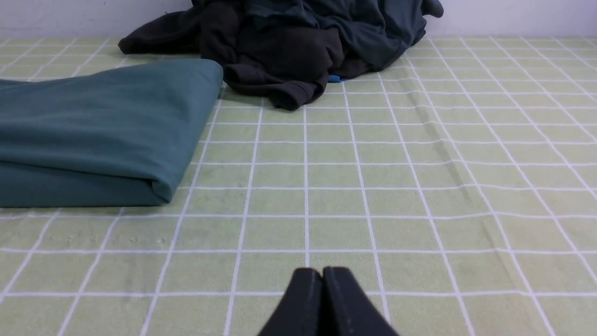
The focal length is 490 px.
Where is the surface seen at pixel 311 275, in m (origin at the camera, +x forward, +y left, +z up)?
(0.108, -0.003, -0.024)

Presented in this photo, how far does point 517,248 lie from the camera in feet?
1.114

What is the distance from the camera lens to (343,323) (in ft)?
0.284

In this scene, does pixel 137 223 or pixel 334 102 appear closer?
pixel 137 223

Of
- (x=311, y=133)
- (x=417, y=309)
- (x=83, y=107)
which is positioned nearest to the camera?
(x=417, y=309)

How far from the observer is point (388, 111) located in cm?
53.7

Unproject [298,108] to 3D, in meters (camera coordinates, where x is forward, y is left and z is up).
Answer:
(0.543, 0.000, 0.066)

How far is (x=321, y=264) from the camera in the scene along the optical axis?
32.9 centimetres

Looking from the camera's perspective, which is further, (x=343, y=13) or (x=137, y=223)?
(x=343, y=13)

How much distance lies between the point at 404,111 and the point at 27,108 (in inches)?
14.53

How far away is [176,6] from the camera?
2.388 ft

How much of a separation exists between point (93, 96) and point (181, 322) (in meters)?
0.253

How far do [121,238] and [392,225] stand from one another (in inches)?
7.89

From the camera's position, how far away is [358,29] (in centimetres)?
59.2

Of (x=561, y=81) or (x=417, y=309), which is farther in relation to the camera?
(x=561, y=81)

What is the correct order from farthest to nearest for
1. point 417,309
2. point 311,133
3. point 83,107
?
point 311,133
point 83,107
point 417,309

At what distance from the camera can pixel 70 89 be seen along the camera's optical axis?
463 millimetres

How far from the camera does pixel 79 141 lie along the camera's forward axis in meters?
0.375

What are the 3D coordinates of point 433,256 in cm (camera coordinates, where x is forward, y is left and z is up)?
(33.4, -9.3, -6.1)

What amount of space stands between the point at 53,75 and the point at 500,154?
1.621ft

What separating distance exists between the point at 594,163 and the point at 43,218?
46.6 cm

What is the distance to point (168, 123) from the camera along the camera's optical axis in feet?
1.338

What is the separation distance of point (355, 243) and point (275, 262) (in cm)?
5.9
